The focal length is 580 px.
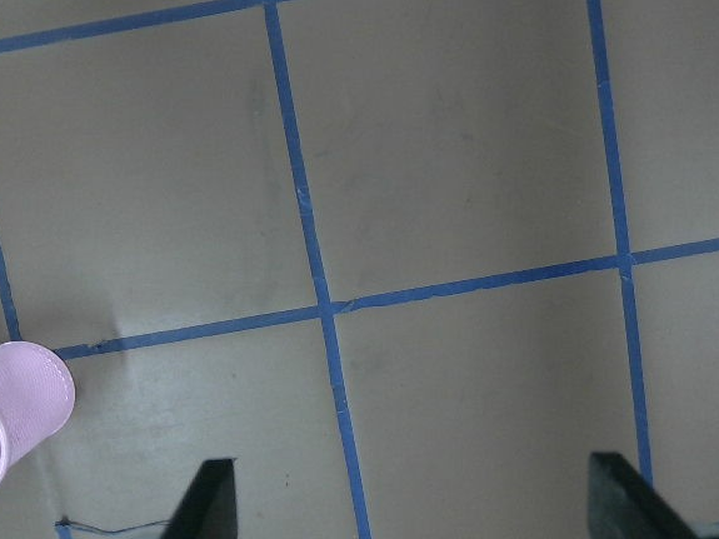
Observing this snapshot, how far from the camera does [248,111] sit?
17.24 inches

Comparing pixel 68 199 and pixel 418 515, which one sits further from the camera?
pixel 418 515

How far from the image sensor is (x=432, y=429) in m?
0.475

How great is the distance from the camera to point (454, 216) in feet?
1.473

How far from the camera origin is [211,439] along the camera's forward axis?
0.476m

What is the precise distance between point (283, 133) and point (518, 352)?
9.91 inches

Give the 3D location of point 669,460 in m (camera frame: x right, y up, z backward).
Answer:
(0.255, -0.158, -0.478)

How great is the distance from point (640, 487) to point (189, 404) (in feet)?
1.326

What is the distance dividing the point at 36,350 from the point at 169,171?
0.175 m

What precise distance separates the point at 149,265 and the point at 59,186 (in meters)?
0.090

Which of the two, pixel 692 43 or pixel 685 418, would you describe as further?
pixel 685 418

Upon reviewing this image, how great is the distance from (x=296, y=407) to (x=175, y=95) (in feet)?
0.852

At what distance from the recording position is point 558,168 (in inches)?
17.45

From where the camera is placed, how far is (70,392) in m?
0.464

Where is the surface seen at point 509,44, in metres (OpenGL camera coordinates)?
(0.112, 0.168, -0.430)

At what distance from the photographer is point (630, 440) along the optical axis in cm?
47.6

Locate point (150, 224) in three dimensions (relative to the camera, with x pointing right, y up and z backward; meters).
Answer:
(-0.161, 0.035, -0.451)

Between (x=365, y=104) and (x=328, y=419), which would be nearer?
(x=365, y=104)

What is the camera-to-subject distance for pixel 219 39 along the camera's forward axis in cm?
43.0

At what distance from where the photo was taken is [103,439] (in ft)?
1.564

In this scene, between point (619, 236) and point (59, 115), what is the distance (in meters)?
0.439
